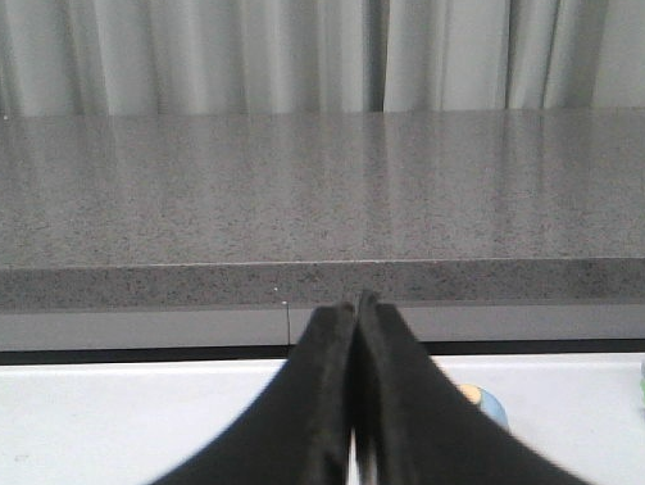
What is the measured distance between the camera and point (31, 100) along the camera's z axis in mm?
1142

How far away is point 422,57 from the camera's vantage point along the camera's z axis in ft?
3.664

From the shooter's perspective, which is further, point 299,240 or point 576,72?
point 576,72

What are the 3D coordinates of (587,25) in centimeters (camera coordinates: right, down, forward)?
(46.8, -38.3, 107.3)

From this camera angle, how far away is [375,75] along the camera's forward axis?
113.1 cm

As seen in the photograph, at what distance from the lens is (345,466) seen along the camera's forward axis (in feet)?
0.292

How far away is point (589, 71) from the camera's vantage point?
1.124m

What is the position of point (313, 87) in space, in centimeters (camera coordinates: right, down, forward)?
(-1.7, -28.9, 116.2)

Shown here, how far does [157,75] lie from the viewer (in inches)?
45.35

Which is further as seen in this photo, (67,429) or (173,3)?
(173,3)

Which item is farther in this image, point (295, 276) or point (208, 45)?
point (208, 45)

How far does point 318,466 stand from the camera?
0.070 meters

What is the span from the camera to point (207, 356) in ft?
1.929

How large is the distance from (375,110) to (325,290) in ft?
2.208

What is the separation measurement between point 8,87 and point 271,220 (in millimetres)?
784

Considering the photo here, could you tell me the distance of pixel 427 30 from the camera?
3.608 ft

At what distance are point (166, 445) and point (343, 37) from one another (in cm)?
81.0

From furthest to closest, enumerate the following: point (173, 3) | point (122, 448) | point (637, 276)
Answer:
point (173, 3) > point (637, 276) > point (122, 448)

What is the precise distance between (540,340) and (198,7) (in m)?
0.809

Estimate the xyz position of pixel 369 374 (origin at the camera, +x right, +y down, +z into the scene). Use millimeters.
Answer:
(7, 20, 99)

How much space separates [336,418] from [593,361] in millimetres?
529

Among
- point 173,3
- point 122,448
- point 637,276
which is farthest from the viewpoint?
point 173,3

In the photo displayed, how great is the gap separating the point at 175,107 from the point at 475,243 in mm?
775
